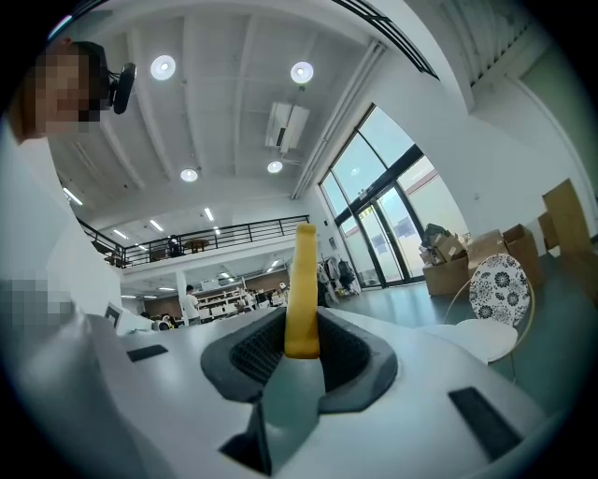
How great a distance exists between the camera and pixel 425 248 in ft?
6.73

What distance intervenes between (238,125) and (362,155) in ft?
12.73

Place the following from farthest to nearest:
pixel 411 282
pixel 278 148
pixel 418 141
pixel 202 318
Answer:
1. pixel 278 148
2. pixel 202 318
3. pixel 411 282
4. pixel 418 141

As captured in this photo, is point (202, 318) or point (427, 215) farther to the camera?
point (202, 318)

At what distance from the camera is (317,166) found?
15.866 feet

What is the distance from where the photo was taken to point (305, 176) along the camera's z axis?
5248mm

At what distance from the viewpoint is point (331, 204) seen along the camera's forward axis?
5.20 meters

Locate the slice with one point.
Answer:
(302, 280)

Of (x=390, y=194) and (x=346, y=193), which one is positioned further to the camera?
(x=346, y=193)

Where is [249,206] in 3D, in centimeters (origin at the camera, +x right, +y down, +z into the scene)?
(-204.8, -135.6, 555.8)

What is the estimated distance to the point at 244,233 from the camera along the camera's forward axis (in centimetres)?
506.9

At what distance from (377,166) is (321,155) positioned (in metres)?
2.04

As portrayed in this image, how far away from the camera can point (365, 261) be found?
4152mm

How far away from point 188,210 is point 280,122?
4.91m

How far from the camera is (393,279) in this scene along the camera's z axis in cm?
332.0

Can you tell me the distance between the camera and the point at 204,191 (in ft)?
16.55

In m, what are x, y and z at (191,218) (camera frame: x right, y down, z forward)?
(-4.987, -0.958, 5.542)

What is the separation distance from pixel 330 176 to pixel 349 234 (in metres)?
2.26
